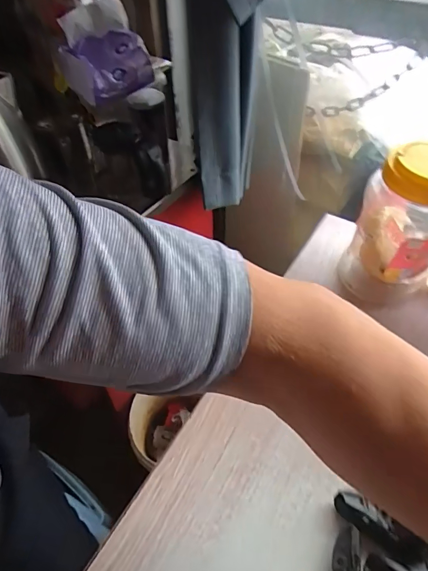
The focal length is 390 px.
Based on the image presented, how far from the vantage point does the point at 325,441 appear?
8.57 inches

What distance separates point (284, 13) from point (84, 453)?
98.4 cm

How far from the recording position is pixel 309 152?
1.009m

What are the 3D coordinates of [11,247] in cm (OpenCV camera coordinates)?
(-9.0, -1.7, 17.5)

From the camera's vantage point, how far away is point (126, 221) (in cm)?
21.3

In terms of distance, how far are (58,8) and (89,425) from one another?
79.1 cm

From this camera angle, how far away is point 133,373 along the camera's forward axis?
207 mm

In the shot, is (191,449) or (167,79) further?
(167,79)

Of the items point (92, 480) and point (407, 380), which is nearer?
point (407, 380)

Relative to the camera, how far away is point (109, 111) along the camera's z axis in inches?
24.41

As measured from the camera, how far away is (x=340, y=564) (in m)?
0.298

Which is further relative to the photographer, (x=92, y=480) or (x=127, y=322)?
(x=92, y=480)

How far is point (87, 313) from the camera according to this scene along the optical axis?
0.620 feet

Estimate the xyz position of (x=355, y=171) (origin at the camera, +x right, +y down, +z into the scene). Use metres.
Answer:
(0.351, -0.284, 0.972)

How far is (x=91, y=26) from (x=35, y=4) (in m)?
0.124

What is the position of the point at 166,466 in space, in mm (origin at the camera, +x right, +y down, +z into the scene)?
(-43, 165, 361)

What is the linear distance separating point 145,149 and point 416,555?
1.877ft

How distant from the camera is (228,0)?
472 millimetres

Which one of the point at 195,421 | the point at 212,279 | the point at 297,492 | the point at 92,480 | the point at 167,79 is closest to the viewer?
the point at 212,279

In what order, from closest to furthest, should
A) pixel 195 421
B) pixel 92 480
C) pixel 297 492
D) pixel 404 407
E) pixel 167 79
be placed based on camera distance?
1. pixel 404 407
2. pixel 297 492
3. pixel 195 421
4. pixel 167 79
5. pixel 92 480

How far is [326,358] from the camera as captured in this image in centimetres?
19.4

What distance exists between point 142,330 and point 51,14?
64.5 cm

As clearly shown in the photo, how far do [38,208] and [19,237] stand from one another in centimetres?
1.7
